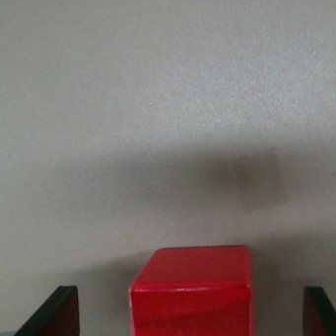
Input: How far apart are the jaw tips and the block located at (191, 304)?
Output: Distance is 1.3 centimetres.
